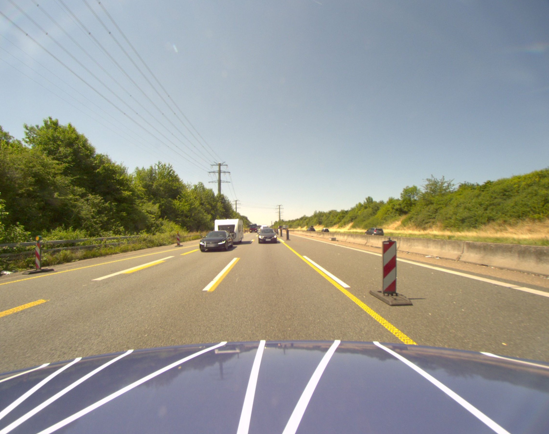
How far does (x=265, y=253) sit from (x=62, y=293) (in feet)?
30.8

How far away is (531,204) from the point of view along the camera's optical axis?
2616cm

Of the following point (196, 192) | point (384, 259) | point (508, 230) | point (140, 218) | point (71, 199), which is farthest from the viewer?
point (196, 192)

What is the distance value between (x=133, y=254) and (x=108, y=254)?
1.51m

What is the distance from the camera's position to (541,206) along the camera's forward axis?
25.8 metres

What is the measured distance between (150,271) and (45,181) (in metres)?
14.1

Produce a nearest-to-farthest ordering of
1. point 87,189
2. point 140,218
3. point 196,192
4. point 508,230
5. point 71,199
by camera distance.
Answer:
point 71,199
point 87,189
point 140,218
point 508,230
point 196,192

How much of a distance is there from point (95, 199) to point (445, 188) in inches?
2212

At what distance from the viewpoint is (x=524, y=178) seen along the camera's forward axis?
30.7 metres

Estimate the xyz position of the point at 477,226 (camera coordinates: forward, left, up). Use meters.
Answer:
(31.35, -27.26, -1.37)

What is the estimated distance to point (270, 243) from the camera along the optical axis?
839 inches

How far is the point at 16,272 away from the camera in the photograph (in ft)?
28.5

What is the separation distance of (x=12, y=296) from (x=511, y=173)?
163 ft

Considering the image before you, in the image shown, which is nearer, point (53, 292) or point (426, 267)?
point (53, 292)

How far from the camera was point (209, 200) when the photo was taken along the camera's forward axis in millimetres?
70854

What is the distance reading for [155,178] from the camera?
3944 centimetres

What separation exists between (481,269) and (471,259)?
0.58m

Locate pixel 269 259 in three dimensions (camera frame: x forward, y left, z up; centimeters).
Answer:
(1117, 29, -219)

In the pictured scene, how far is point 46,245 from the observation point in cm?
1077

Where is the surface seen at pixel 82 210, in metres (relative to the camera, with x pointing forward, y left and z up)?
(18.81, 17.17, 0.56)

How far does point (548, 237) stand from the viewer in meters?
20.7

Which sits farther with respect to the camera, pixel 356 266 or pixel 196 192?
pixel 196 192

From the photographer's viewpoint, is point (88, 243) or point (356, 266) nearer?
point (356, 266)
